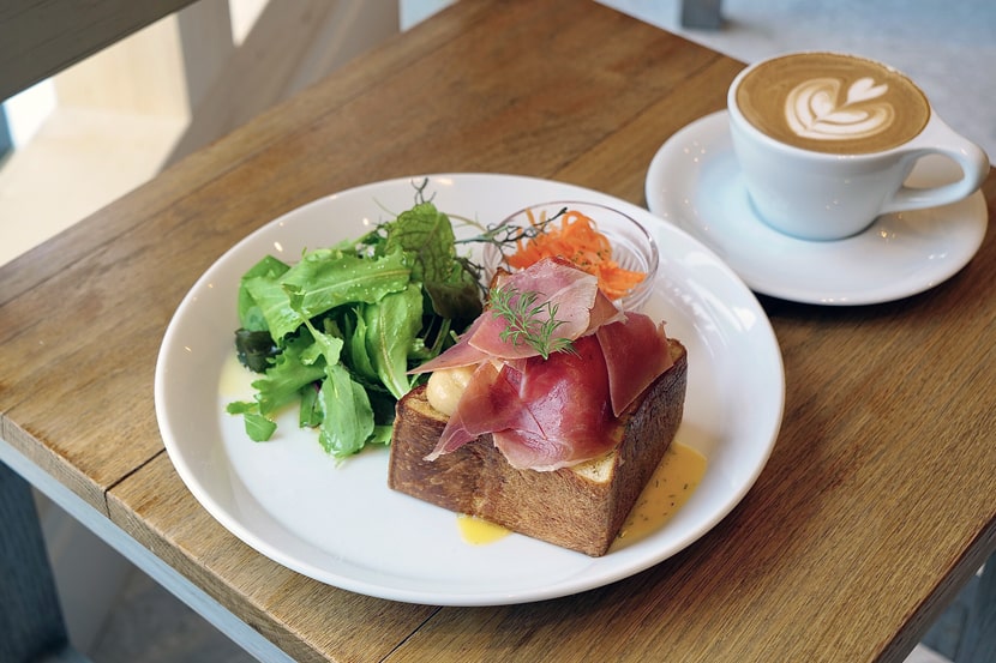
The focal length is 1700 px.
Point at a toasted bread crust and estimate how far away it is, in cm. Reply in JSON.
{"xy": [537, 490], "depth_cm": 65.9}
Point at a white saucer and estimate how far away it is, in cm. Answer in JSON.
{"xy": [809, 264], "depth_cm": 79.8}
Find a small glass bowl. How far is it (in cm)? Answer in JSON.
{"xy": [609, 225], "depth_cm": 77.8}
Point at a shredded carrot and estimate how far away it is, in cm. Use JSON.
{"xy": [576, 251], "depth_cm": 74.9}
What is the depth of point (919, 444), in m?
0.71
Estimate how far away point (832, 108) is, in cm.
80.5
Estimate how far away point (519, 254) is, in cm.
74.6
